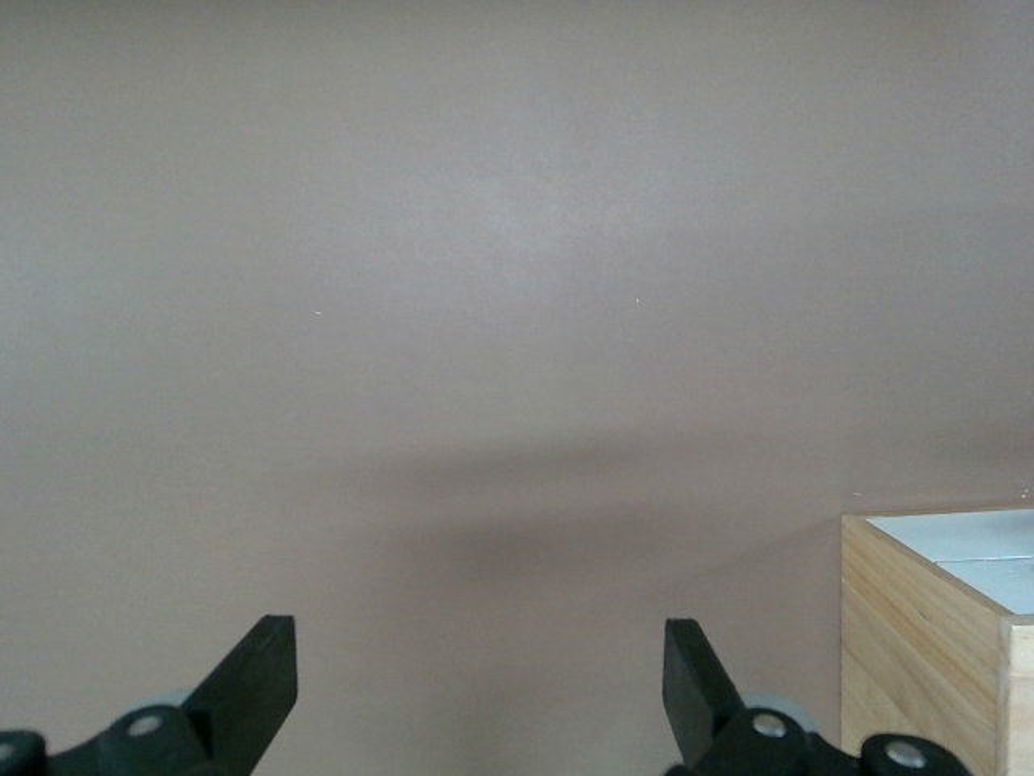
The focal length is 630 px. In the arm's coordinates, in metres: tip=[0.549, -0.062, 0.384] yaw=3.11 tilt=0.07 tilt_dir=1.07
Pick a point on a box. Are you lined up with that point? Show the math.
Box: at (937, 621)
Spot straight below the gripper: (524, 399)
Offset right in the image ~ 0.288 m
Offset up in the image ~ -0.139 m
Image right, in the arm's axes = (cos(yaw), sin(yaw)) = (cos(3.11), sin(3.11)) = (-1.000, 0.032)
Image up, in the arm's axes = (-sin(yaw), cos(yaw)) = (-0.032, -1.000)
Move = offset right * image right + offset up * image up = 0.288 * (-1.000, 0.032) + (-0.139) * (-0.032, -1.000) = (-0.284, 0.148) m
New position = tip + move = (0.549, -0.062) + (-0.284, 0.148) = (0.265, 0.086) m
Length of the move = sqrt((-0.284)**2 + 0.148**2) = 0.320 m
Lined up (within 0.02 m)? 0.320 >= 0.02, so no
